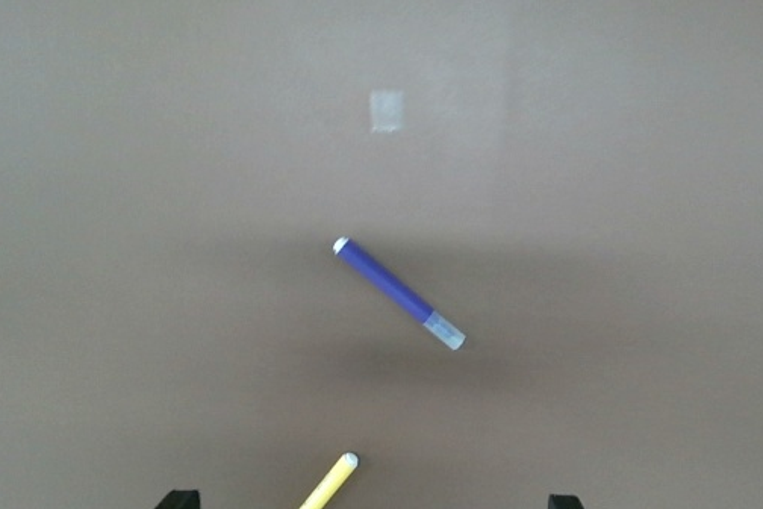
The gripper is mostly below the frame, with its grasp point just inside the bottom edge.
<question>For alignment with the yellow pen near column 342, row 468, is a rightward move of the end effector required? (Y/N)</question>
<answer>N</answer>
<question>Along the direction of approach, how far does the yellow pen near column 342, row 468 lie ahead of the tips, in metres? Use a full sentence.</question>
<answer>Along the gripper's pointing direction, the yellow pen near column 342, row 468 lies ahead of the fingertips by 0.345 metres.</answer>
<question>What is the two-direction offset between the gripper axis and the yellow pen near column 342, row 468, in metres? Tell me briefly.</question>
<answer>Move 0.053 metres left and 0.131 metres down.</answer>
